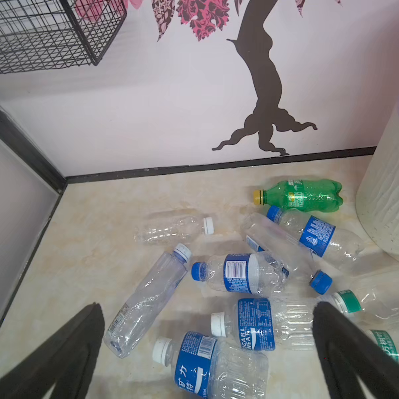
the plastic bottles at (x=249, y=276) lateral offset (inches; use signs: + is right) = 2.7
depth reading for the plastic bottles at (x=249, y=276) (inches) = 13.4
